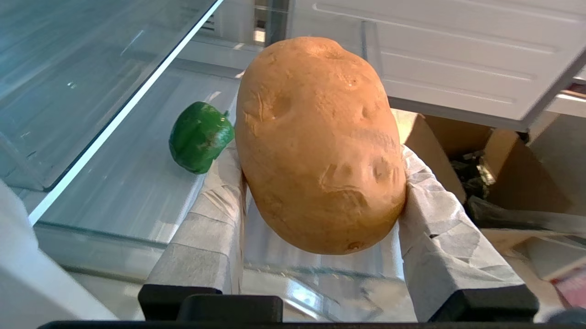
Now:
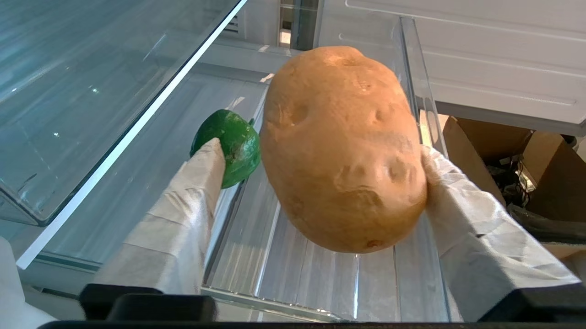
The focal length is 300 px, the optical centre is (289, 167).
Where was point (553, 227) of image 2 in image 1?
[509, 216]
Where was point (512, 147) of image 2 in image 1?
[474, 144]
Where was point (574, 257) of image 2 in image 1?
[527, 243]
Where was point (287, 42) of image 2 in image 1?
[262, 40]
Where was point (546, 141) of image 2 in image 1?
[504, 138]
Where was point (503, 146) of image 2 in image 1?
[467, 143]
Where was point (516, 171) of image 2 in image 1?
[478, 165]
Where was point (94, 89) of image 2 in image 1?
[80, 80]
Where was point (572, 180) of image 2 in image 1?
[525, 173]
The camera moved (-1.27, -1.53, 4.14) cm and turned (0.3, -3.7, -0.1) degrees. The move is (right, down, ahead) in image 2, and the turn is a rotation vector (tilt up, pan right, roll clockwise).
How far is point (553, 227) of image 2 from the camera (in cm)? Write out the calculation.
In image 1: (509, 216)
Lens distortion: too large to triangulate
Depth ≈ 101.0 cm
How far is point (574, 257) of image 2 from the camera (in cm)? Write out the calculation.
In image 1: (527, 243)
Lens distortion: too large to triangulate
Depth ≈ 101.2 cm
